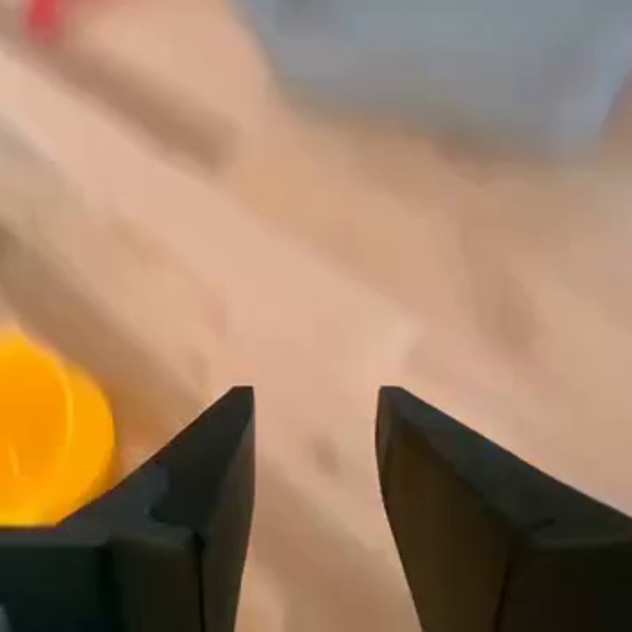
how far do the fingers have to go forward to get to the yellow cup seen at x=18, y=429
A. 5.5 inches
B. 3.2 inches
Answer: A.
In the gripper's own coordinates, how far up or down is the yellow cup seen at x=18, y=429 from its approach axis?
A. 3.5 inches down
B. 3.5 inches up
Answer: A.
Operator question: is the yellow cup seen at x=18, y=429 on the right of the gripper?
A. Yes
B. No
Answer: B.
